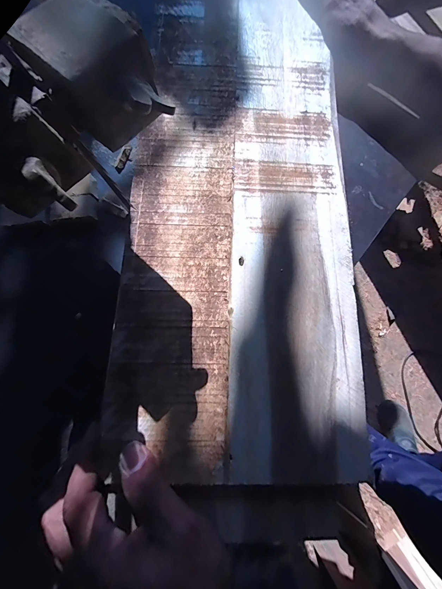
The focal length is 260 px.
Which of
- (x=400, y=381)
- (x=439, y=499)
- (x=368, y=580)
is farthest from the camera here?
(x=400, y=381)

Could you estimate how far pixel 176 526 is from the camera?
181 millimetres

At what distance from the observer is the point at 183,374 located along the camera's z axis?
213 millimetres

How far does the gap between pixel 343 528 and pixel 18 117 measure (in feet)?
4.288

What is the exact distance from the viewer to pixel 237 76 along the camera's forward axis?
244 millimetres

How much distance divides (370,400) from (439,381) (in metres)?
0.304

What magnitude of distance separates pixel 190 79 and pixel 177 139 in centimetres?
7.4

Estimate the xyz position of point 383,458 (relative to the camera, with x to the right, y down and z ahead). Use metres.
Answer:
(0.396, 0.389, 0.679)

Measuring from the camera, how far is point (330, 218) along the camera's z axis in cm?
22.5

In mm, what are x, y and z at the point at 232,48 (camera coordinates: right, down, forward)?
(12, -266, 247)

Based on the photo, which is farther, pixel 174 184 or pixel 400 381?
pixel 400 381

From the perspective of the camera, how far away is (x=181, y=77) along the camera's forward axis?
0.245m

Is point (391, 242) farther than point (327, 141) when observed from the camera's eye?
Yes

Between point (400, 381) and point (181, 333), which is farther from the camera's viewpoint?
point (400, 381)

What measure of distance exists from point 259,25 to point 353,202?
22.5 cm

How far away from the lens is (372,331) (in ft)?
3.575

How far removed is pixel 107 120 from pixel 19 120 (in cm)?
3.8

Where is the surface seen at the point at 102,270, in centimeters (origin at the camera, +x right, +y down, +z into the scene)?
(-11.1, -2.5, 25.5)

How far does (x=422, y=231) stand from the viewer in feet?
3.681

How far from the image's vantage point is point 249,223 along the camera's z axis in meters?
0.225

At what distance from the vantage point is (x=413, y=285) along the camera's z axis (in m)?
1.099

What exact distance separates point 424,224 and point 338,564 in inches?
51.42

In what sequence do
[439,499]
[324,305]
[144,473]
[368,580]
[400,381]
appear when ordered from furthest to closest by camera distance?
[400,381], [368,580], [439,499], [324,305], [144,473]
